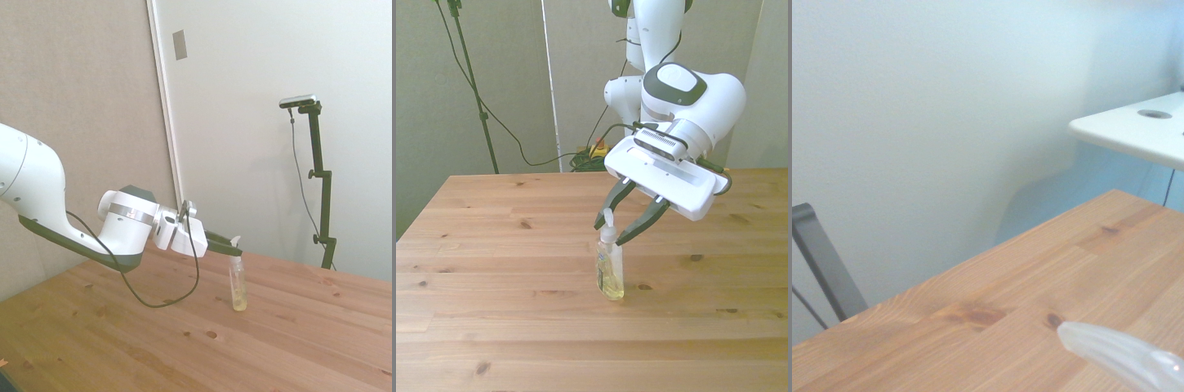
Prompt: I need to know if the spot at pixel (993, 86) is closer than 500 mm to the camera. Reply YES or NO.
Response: NO

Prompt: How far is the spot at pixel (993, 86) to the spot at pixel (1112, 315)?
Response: 498 mm

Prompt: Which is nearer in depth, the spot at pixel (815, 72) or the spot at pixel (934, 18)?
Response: the spot at pixel (815, 72)

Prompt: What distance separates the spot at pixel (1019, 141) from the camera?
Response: 938 mm

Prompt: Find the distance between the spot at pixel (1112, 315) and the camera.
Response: 444 mm

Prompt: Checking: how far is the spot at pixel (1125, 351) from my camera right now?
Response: 400 mm

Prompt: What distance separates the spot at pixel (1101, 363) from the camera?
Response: 386 mm

